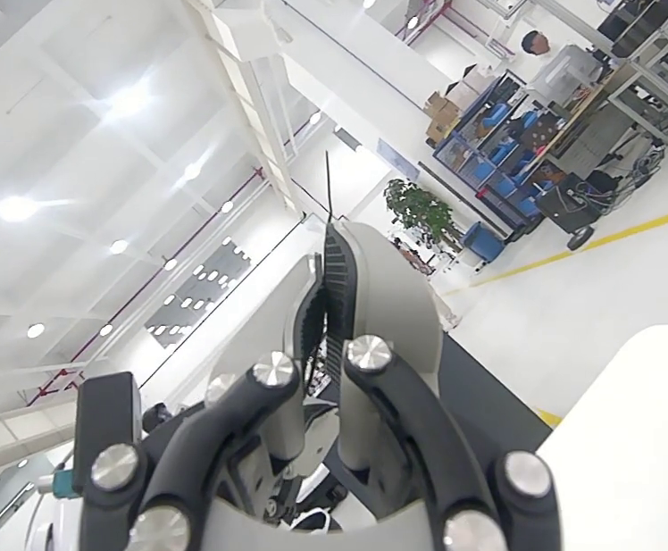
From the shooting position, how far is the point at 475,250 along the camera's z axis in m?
6.051

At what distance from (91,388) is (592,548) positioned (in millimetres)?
526

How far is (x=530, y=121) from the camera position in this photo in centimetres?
450.5

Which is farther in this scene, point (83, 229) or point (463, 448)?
point (83, 229)

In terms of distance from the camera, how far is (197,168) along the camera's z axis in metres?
6.064

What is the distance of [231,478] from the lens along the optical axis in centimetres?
7.6

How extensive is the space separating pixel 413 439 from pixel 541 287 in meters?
4.075

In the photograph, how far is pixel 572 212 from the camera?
13.044 feet

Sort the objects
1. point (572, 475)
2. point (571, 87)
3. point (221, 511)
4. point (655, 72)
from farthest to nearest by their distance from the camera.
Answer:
1. point (571, 87)
2. point (655, 72)
3. point (572, 475)
4. point (221, 511)

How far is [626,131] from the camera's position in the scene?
4123 millimetres

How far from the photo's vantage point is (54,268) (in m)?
5.204

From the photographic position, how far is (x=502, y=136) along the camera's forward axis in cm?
508.2

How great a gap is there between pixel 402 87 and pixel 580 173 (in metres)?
2.014

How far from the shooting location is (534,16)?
517.9cm

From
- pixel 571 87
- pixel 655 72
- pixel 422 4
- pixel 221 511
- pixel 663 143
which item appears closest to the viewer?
pixel 221 511

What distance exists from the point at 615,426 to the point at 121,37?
15.186 feet

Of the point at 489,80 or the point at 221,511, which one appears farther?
the point at 489,80

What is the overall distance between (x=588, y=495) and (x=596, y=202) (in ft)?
13.028

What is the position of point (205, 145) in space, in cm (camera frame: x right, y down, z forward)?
(-170.8, -183.2, 583.7)

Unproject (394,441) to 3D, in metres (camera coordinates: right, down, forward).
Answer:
(0.012, 0.031, 0.081)

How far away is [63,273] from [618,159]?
6.560m

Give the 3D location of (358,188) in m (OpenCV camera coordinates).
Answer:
(0.508, -1.401, 6.885)

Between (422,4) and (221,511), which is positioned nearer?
(221,511)
